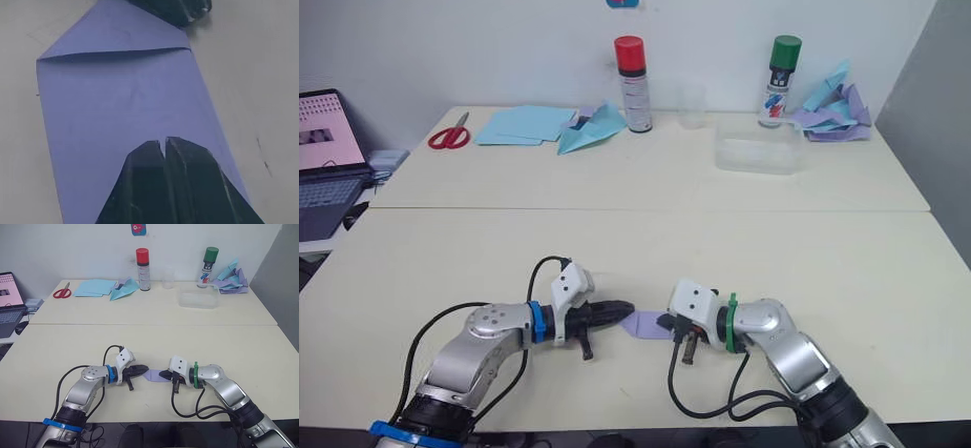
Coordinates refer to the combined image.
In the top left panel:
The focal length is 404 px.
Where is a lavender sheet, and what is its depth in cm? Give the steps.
Position in the image: (131, 97)
Edge pixels: (50, 154), (207, 93)
Apparent size = sqrt((207 - 50)^2 + (154 - 93)^2) = 168 px
Real size: about 4.8 cm
Depth = focal length * real size / apparent size = 404 * 4.8 / 168 = 11.5 cm
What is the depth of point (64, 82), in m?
0.116
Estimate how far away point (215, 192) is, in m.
0.072
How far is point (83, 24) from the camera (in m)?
0.126
